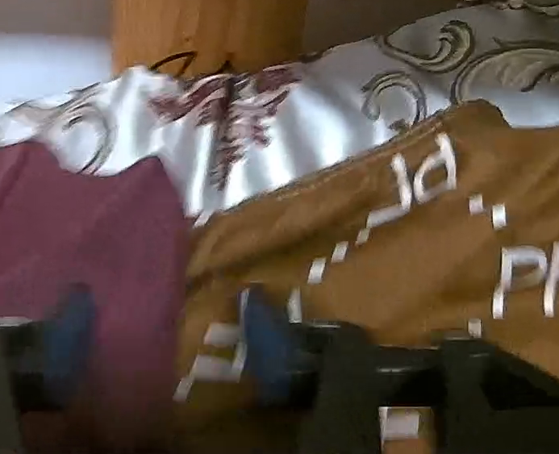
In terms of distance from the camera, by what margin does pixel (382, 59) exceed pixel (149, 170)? About 90 mm.
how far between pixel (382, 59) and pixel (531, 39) About 74 mm.
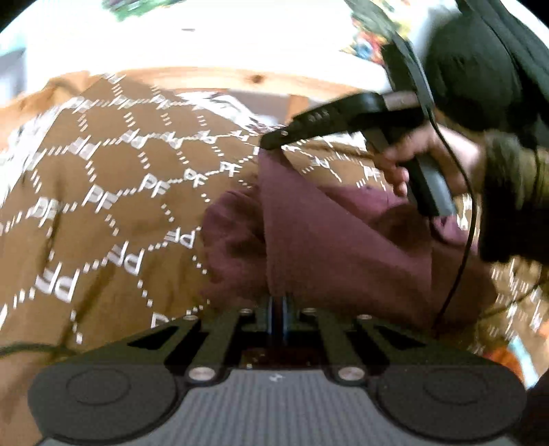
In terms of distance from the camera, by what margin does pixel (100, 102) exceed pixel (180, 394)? About 197 mm.
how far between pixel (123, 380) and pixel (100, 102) About 356 mm.
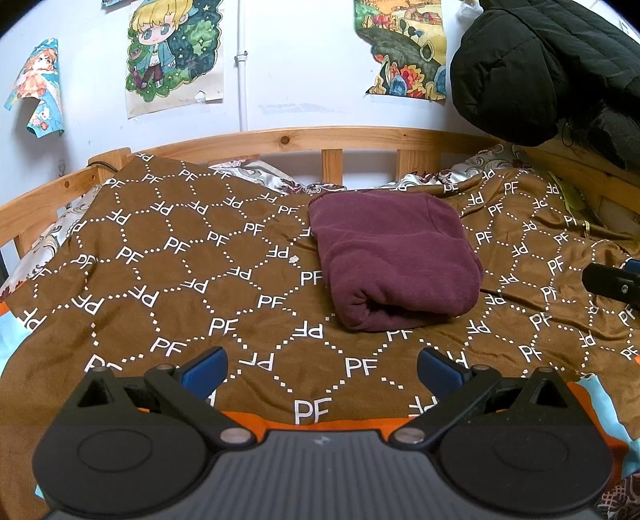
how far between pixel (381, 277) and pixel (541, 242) About 337 mm.
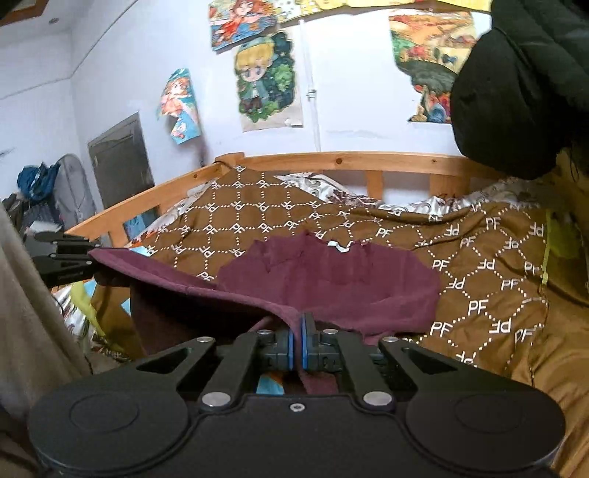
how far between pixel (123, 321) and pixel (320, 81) About 847 mm.
